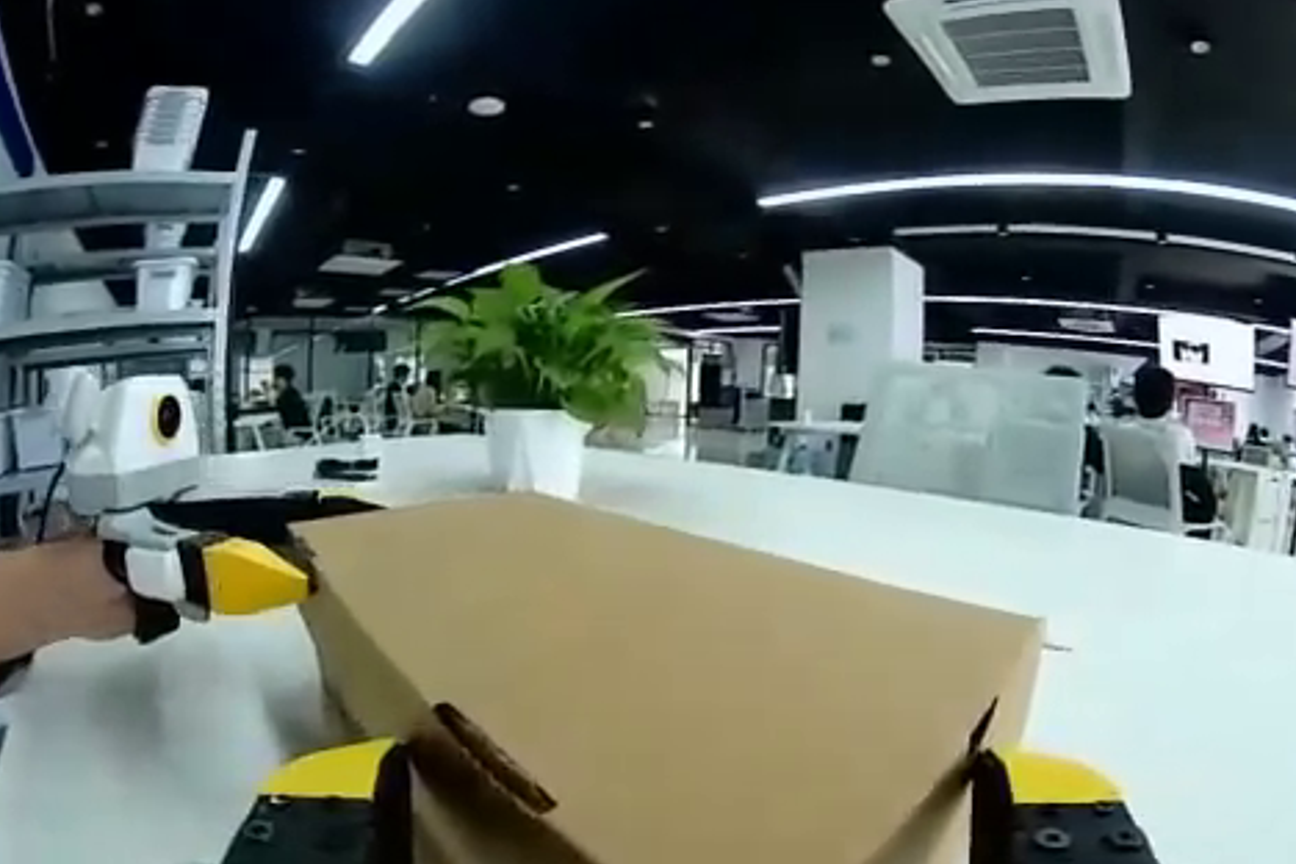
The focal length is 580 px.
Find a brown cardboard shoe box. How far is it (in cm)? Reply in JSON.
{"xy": [693, 746], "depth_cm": 9.7}
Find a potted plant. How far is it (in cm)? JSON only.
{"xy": [552, 358], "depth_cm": 75.0}
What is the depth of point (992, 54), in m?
1.626
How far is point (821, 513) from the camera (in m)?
0.785
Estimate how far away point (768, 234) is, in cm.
480.2
